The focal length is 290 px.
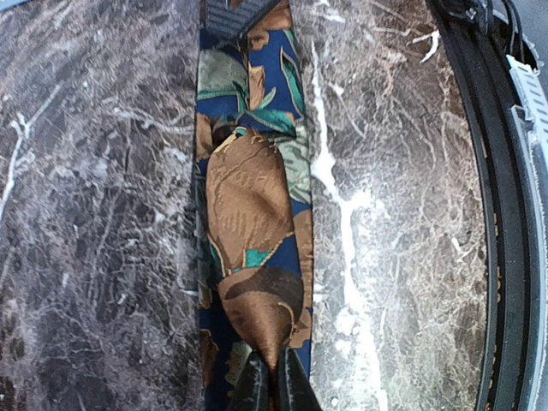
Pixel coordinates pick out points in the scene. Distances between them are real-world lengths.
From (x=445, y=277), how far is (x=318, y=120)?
121 mm

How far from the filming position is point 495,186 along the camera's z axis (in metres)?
0.16

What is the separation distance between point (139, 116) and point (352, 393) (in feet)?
0.67

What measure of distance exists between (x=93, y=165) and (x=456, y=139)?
239 mm

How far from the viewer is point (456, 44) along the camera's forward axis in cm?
19.8

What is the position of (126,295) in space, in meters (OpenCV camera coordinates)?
(-0.075, 0.048, 0.140)

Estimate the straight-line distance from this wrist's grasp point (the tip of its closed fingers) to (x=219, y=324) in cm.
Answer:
4.3

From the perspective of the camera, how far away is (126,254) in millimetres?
146

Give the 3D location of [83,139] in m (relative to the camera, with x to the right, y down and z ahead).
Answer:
(-0.120, -0.044, 0.164)

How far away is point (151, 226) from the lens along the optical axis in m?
0.15

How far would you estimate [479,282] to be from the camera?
0.475 feet

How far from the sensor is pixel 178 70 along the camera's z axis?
0.18m

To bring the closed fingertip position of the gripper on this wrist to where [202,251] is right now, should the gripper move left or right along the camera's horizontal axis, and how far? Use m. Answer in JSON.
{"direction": "left", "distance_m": 0.035}

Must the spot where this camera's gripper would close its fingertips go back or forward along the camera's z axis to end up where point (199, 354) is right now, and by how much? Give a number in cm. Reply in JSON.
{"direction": "forward", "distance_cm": 4.1}

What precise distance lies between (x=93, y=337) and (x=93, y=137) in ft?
0.40

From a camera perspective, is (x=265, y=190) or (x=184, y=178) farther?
(x=184, y=178)

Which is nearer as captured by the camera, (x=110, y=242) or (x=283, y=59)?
(x=110, y=242)

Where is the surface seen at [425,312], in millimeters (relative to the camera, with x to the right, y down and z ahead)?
(88, 59, 141)

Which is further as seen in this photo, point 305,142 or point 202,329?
point 305,142

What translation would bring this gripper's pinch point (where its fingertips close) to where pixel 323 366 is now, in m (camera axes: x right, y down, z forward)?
(0.026, 0.028, 0.041)

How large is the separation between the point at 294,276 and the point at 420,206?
10.3 cm

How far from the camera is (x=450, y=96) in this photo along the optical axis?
0.591ft

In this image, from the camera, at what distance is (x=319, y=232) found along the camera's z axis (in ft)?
0.50

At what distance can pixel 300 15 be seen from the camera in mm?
196

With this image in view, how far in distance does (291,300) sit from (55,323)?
14.4 cm
